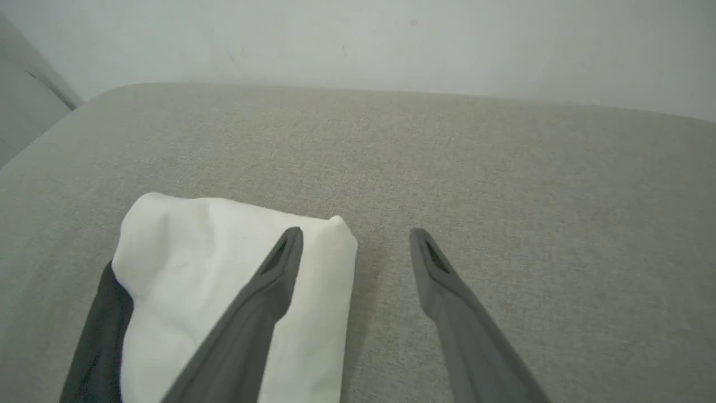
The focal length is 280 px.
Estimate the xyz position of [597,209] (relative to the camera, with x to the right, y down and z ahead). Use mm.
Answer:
(198, -10, 222)

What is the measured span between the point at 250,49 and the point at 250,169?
421mm

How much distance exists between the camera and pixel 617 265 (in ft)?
0.634

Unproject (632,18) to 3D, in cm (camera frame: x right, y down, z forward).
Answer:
(36.9, -27.5, 34.5)

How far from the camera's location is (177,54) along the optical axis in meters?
0.628

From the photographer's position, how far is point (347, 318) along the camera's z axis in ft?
0.624

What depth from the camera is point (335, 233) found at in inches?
7.14

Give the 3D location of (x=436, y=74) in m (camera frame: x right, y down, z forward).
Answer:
(0.139, -0.265, 0.492)

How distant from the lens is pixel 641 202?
0.224 meters

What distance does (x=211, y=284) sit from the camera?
18.6 centimetres

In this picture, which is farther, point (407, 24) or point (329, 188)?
point (407, 24)

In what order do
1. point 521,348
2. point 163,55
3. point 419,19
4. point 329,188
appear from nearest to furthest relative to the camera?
point 521,348 < point 329,188 < point 419,19 < point 163,55

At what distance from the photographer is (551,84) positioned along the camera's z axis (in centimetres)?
44.5

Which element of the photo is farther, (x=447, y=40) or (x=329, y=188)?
(x=447, y=40)

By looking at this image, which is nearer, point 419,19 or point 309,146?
point 309,146

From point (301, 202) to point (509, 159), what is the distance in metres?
0.205

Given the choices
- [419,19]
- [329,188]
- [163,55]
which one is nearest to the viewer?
[329,188]

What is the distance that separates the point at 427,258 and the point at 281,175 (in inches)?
8.81

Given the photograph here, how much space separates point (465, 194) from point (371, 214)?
0.085 meters

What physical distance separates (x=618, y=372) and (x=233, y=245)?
25.3 cm

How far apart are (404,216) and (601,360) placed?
157 mm

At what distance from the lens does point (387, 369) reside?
0.172m

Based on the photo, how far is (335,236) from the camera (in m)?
0.181
